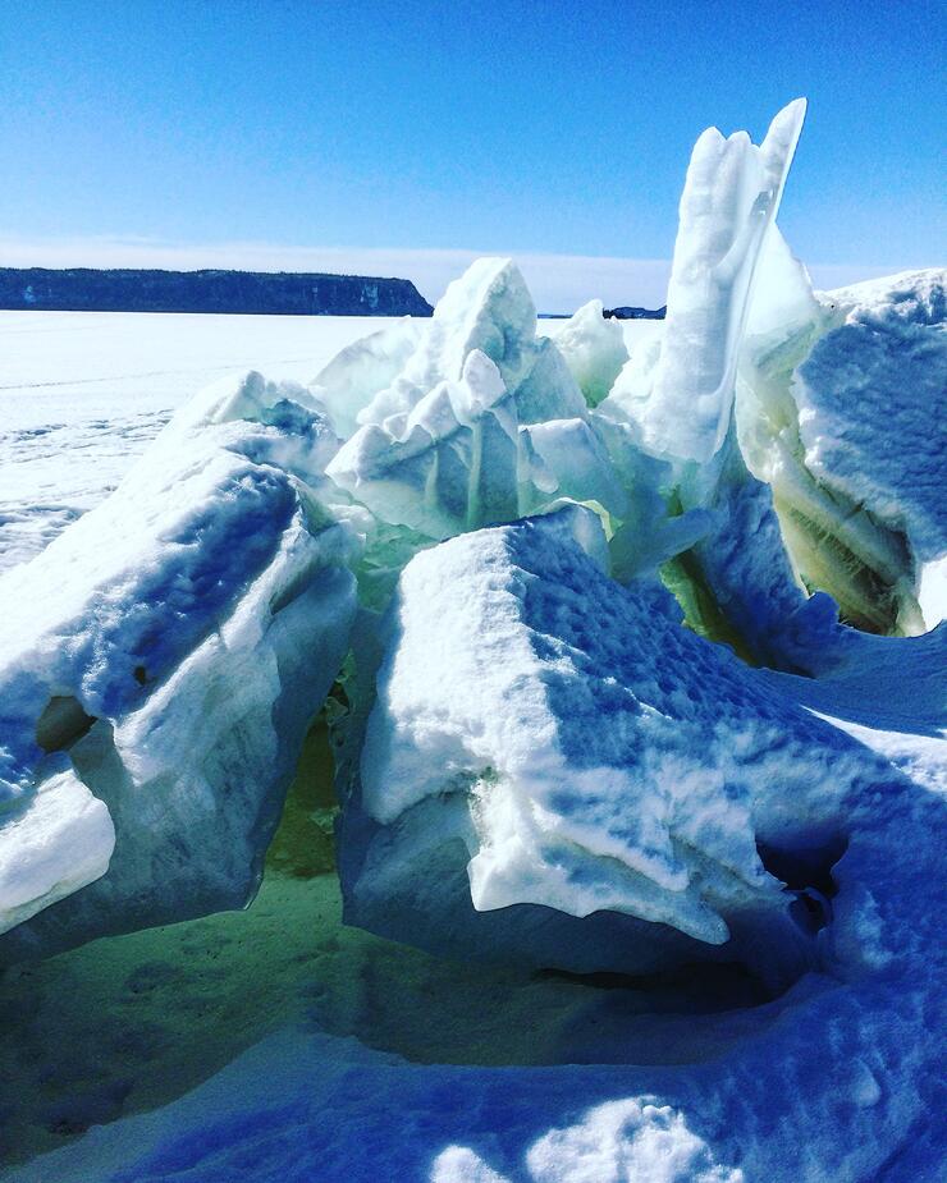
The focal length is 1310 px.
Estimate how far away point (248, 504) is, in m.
3.400
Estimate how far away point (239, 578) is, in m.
3.268
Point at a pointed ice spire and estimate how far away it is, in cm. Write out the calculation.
Location: (714, 283)
Edge pixels: (673, 454), (796, 99)
Apparent span = √((796 − 673)² + (454 − 99)²) = 376 px
Real span ≈ 129.4 cm
Distance from the camera = focal length × real span / apparent span = 1310 × 129.4 / 376 = 450.8 cm
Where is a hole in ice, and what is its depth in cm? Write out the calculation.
Location: (806, 879)
Edge pixels: (797, 849), (823, 927)
Apparent span = √((823 − 797)² + (927 − 849)²) = 82 px
Real span ≈ 20.7 cm
Distance from the camera = focal length × real span / apparent span = 1310 × 20.7 / 82 = 330.7 cm
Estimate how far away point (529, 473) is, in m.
3.985
